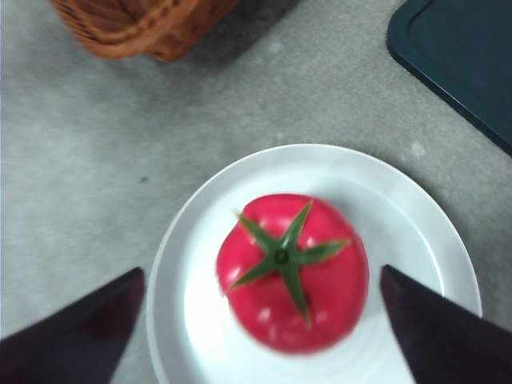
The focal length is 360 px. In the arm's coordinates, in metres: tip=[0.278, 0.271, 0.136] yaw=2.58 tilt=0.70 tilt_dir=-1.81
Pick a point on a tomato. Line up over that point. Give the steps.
Tomato: pixel (292, 271)
Going straight down, the gripper lands at: (285, 282)
Offset right in the image ≈ 0.003 m
Offset up in the image ≈ 0.004 m
Image right, in the arm's axes = (cos(yaw), sin(yaw)) = (cos(2.58), sin(2.58)) = (-0.846, 0.533)
Image up, in the arm's axes = (-sin(yaw), cos(yaw)) = (-0.533, -0.846)
Move = offset right * image right + offset up * image up = 0.003 * (-0.846, 0.533) + 0.004 * (-0.533, -0.846) = (-0.005, -0.002) m
New position = tip + move = (0.278, 0.271) + (-0.005, -0.002) = (0.273, 0.269) m
Distance to move = sqrt((-0.005)^2 + (-0.002)^2) = 0.005 m
Lined up already (within 0.02 m)? 0.005 < 0.02, so yes
